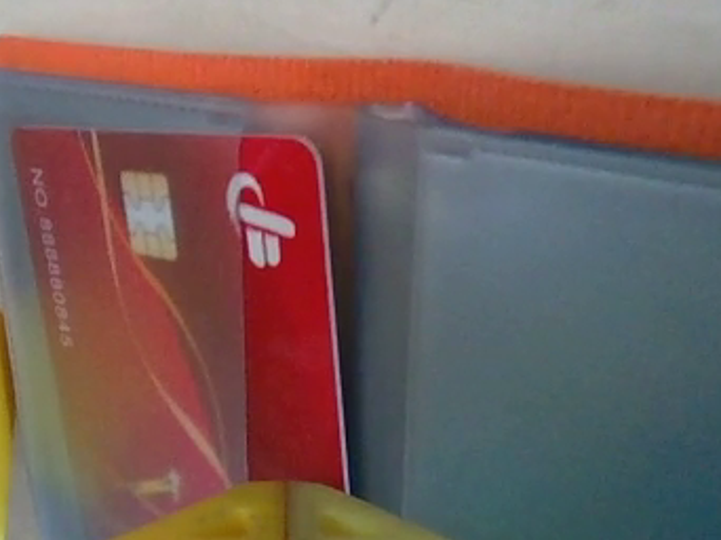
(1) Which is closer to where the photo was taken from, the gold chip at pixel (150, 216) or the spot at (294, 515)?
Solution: In the depth comparison of the gold chip at pixel (150, 216) and the spot at (294, 515), the closer one is the spot at (294, 515).
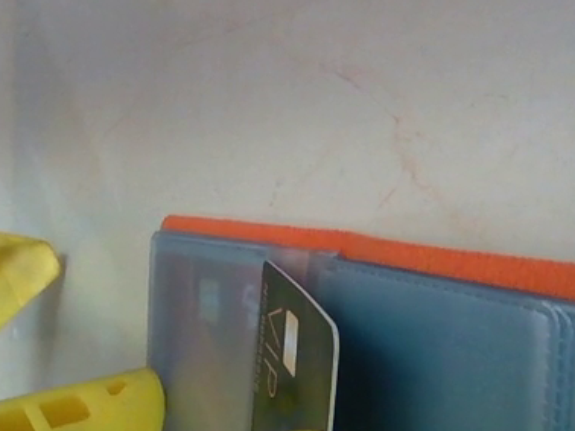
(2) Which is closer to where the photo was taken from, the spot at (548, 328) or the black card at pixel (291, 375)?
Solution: In the depth comparison of the spot at (548, 328) and the black card at pixel (291, 375), the closer one is the spot at (548, 328).
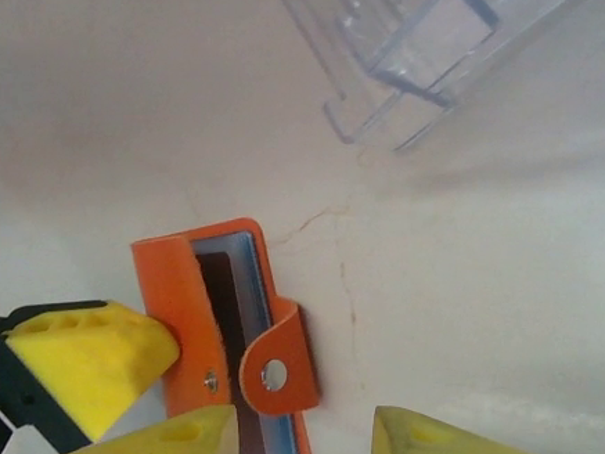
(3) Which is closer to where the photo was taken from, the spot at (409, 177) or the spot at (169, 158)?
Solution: In the depth comparison of the spot at (409, 177) and the spot at (169, 158), the closer one is the spot at (409, 177).
